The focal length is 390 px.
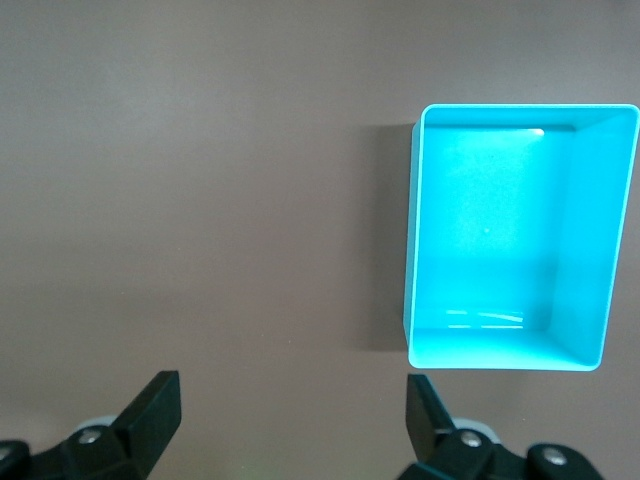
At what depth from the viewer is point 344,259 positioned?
568 millimetres

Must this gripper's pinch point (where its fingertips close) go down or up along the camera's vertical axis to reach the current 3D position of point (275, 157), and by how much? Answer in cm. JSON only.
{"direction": "up", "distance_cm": 17.8}

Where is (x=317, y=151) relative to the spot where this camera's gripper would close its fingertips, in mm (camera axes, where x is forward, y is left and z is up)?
(376, -4, 185)

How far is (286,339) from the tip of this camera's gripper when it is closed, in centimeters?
44.4

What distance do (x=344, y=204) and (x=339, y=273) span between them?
10.2cm

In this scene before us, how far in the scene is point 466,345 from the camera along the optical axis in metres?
0.54

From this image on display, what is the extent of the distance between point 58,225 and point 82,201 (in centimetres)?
5.5

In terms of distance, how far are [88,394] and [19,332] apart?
0.479 ft

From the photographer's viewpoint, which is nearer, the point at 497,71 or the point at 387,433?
the point at 497,71

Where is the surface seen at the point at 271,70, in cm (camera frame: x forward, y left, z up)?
(52.2, 6.9, 23.2)

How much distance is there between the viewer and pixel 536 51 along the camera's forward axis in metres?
0.51

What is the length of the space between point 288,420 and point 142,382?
24.3 centimetres

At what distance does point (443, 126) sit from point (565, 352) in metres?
0.35

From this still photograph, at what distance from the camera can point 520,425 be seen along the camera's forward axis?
1.998 feet

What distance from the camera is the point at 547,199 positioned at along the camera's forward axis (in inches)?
21.28

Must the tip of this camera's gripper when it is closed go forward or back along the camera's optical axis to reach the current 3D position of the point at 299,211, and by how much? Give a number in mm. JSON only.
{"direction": "forward", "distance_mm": 393}

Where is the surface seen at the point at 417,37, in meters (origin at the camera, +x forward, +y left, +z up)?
(0.507, -0.126, 0.270)

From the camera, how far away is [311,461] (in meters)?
0.64

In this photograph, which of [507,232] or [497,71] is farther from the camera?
[507,232]

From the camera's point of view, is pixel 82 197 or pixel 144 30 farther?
pixel 82 197

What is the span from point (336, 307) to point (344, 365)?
0.315 ft

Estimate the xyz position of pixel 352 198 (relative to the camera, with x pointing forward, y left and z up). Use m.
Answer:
(0.551, -0.043, 0.061)

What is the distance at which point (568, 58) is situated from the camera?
1.658ft

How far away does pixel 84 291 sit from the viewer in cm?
59.2

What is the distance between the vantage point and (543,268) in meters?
0.56
